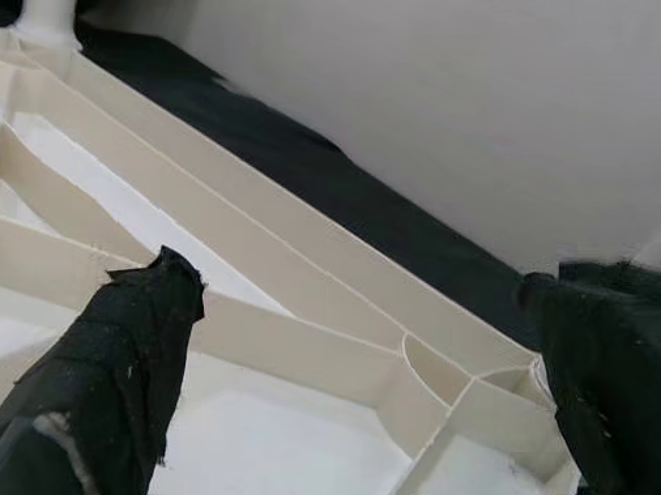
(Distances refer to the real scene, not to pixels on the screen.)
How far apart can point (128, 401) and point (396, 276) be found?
0.24 m

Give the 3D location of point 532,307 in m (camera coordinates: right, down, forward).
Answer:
(0.038, 0.011, 0.101)

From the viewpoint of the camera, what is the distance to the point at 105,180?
32.2cm

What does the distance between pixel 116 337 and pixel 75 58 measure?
40.2cm

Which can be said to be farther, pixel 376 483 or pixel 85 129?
pixel 85 129

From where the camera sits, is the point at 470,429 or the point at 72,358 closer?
the point at 72,358

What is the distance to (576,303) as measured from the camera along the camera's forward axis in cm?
8.6

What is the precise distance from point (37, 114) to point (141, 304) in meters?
0.35

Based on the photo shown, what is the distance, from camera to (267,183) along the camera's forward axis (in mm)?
328

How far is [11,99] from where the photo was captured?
354mm

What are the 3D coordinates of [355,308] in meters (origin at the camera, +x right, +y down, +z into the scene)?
(0.013, 0.031, 0.271)

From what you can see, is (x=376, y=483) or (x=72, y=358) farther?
(x=376, y=483)

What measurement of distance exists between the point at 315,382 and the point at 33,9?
1.172 feet

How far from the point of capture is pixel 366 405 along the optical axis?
0.24 metres

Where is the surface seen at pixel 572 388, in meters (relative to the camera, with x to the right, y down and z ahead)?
(0.038, 0.022, 0.084)

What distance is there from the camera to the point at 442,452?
22.7 cm

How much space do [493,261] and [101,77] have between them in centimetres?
39.0

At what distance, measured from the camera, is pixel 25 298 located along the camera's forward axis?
214mm

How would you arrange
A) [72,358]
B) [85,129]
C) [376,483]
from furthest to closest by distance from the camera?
[85,129], [376,483], [72,358]

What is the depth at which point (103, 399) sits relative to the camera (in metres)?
0.06

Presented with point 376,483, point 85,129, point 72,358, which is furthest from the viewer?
point 85,129

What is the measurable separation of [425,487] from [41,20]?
0.41 metres

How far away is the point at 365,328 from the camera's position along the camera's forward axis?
269 mm
